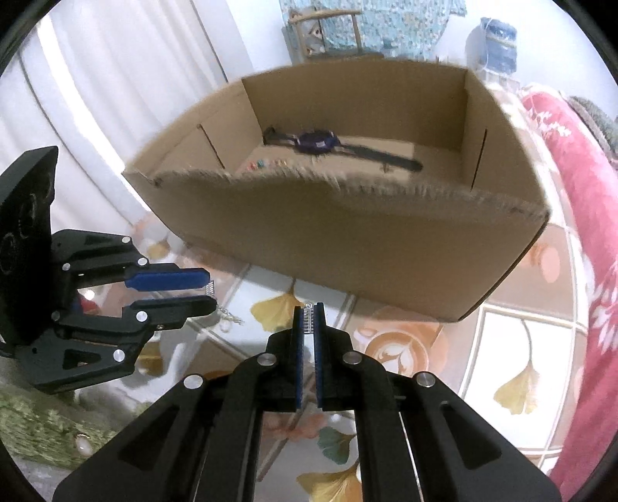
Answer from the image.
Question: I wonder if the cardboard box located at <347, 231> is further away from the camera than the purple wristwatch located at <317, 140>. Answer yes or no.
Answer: no

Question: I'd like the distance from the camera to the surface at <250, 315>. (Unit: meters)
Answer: Roughly 0.181 m.

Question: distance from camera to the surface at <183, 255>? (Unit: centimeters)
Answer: Close to 24.0 cm.

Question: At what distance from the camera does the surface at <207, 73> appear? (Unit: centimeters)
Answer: 114.7 cm or so.

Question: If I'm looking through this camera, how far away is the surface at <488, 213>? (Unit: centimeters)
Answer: 6.1 cm or so.

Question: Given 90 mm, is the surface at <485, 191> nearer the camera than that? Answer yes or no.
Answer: no

